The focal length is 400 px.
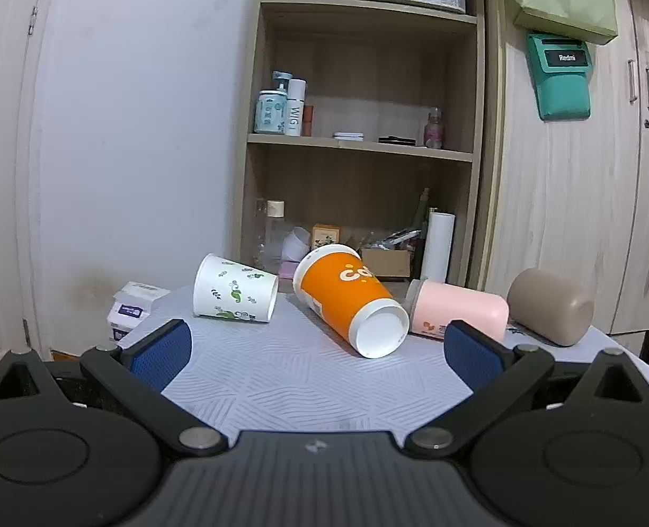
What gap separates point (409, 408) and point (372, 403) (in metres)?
0.029

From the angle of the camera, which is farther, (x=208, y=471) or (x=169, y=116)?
(x=169, y=116)

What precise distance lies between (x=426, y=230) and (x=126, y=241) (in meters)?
0.912

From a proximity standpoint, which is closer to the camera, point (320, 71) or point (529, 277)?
point (529, 277)

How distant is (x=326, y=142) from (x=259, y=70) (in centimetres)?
22.0

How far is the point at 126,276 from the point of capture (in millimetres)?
1191

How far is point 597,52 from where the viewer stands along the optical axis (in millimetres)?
612

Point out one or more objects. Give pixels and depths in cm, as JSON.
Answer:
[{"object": "pink plastic cup", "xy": [460, 310], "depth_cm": 40.4}, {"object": "white leaf-printed paper cup", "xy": [234, 295], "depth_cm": 40.0}, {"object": "orange paper cup", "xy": [346, 299], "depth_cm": 38.6}, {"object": "taupe rounded cup", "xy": [552, 305], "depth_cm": 41.4}, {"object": "white patterned worktop", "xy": [309, 381], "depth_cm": 32.5}]

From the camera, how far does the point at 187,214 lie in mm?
1138

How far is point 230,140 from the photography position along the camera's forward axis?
1.084 meters

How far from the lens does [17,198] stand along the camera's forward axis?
1.027 m

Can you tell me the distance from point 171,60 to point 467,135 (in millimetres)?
883

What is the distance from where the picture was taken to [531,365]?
0.281 feet

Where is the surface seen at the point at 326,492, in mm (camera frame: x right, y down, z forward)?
(1, 34, 51)

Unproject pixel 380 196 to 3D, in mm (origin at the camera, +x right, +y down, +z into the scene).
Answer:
(149, -176, 1032)

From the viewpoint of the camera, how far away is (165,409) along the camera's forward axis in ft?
0.230

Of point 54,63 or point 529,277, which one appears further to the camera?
point 54,63

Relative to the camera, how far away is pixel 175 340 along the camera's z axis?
12.7 centimetres
